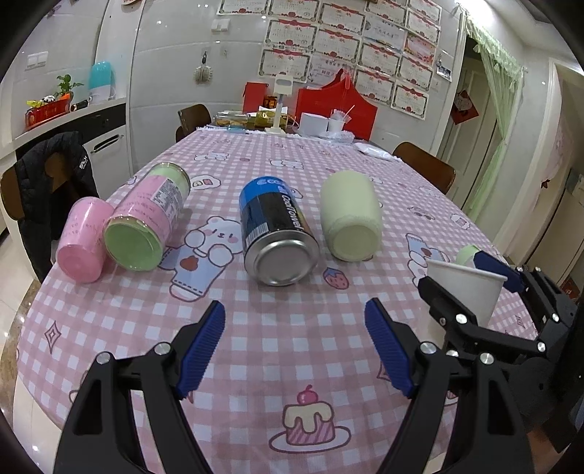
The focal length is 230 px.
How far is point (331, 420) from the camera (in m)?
0.117
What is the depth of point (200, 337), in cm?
8.2
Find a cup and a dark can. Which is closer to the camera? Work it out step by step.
Cup: pixel (477, 288), depth ≈ 10.1 cm
Dark can: pixel (280, 247), depth ≈ 17.2 cm
Depths: 10.1 < 17.2
Answer: cup
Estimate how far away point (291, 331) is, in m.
0.172
